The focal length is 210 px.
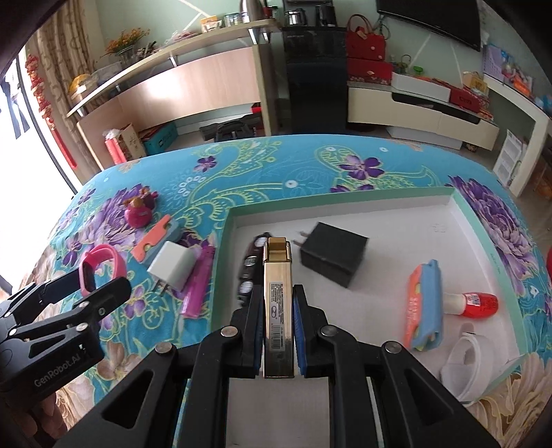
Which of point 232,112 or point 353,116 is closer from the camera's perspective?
point 353,116

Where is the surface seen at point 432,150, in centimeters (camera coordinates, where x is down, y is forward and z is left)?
(-16.1, 28.9, -29.2)

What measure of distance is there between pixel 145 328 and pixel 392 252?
26.8 cm

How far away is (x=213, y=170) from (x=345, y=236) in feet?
0.77

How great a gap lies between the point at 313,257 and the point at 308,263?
0.042 feet

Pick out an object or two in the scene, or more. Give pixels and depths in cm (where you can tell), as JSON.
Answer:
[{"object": "orange-and-blue flat case", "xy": [424, 306], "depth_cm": 11.9}, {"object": "white box", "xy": [459, 213]}, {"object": "translucent purple lighter", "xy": [198, 286], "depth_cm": 19.7}, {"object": "matte black plug adapter", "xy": [333, 253], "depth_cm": 17.0}, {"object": "white plug adapter", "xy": [172, 270], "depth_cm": 19.2}, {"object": "gold lighter", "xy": [277, 299], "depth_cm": 10.6}]

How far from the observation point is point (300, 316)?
0.286 feet

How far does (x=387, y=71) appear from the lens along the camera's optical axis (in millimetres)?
877

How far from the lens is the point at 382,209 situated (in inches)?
8.86

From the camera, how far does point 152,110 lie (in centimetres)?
118.4

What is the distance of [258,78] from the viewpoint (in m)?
0.70

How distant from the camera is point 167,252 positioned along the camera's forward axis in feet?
0.68

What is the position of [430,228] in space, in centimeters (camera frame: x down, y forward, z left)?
(-1.0, 20.1, -18.4)

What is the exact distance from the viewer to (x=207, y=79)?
103.4cm

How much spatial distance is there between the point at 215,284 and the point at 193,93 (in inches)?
57.84

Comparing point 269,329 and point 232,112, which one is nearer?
point 269,329

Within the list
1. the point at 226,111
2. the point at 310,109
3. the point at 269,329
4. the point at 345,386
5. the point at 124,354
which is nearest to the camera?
the point at 345,386

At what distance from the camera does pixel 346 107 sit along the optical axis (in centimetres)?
98.9
